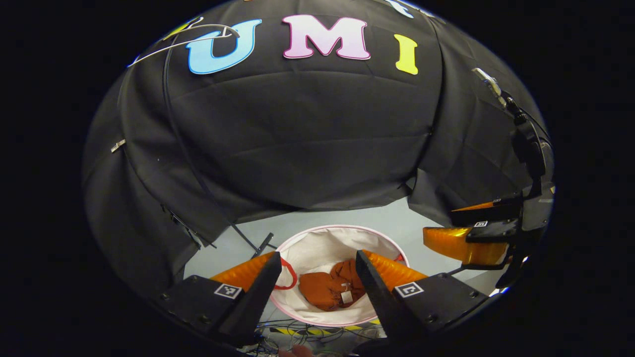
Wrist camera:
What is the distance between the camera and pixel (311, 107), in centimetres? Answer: 52.1 cm
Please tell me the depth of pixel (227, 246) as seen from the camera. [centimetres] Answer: 90.9 cm
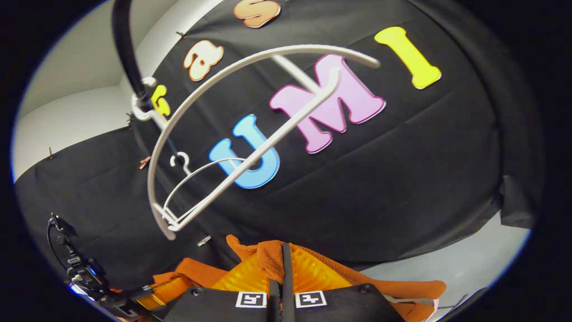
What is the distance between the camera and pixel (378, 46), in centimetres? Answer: 46.4 cm
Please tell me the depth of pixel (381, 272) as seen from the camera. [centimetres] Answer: 78.1 cm
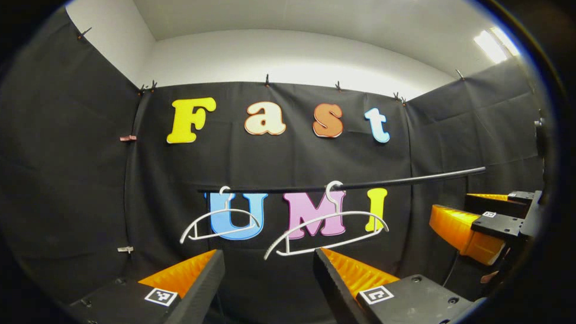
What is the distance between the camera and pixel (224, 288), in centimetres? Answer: 78.4 cm
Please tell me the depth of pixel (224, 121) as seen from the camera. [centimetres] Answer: 103.9 cm
